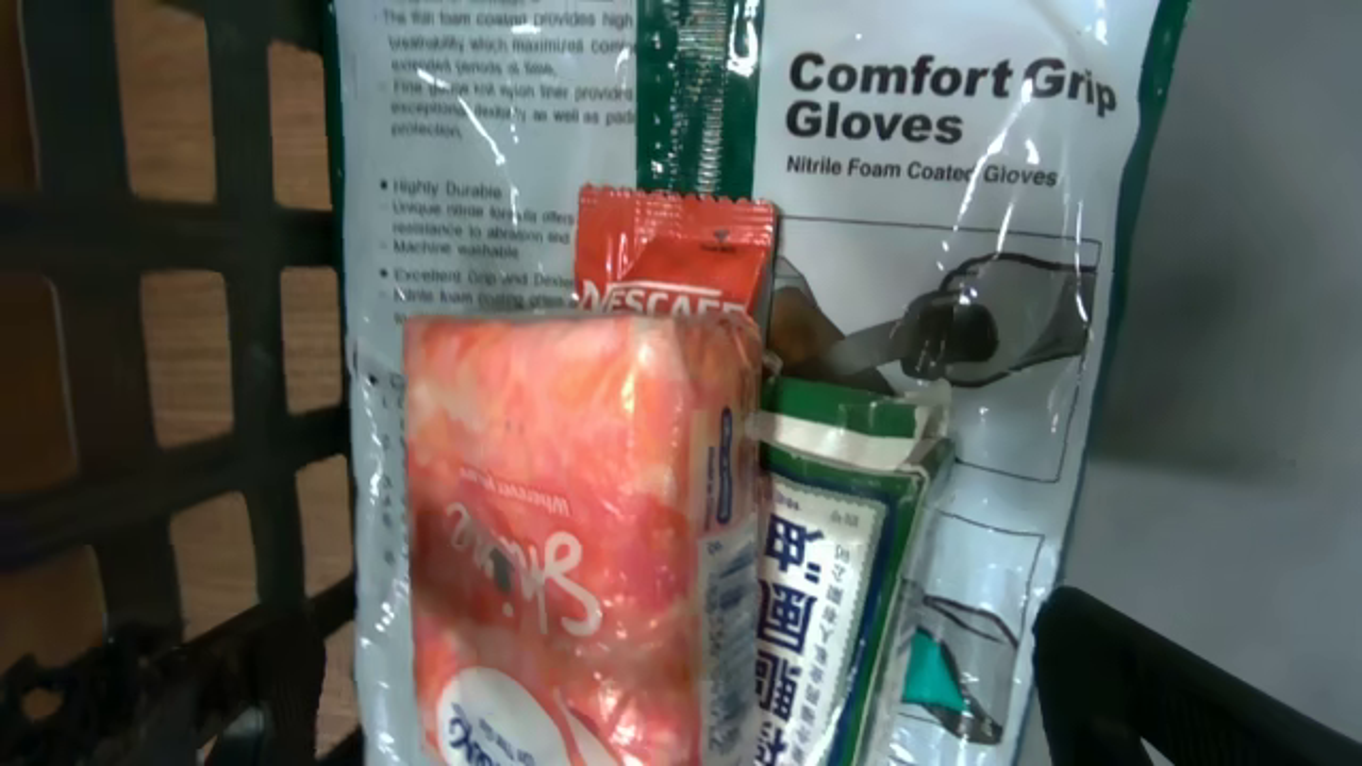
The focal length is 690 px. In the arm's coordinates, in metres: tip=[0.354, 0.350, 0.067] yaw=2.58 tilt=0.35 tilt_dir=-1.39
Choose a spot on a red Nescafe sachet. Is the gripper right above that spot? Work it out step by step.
Red Nescafe sachet: pixel (671, 254)
Spot straight below the gripper: (675, 630)
Gap right in the image ≈ -0.009 m
Gap up in the image ≈ 0.051 m
Image right, in the arm's axes = (cos(yaw), sin(yaw)) = (cos(2.58), sin(2.58)) = (-0.846, 0.533)
Image up, in the arm's axes = (-sin(yaw), cos(yaw)) = (-0.533, -0.846)
Move = gap right × image right + gap up × image up = -0.009 × (-0.846, 0.533) + 0.051 × (-0.533, -0.846) = (-0.020, -0.048) m
New position = tip + move = (0.354, 0.350) + (-0.020, -0.048) = (0.334, 0.302) m
Length of the move = √((-0.020)² + (-0.048)²) = 0.052 m
Lined up (within 0.02 m)? 0.052 ≥ 0.02, so no
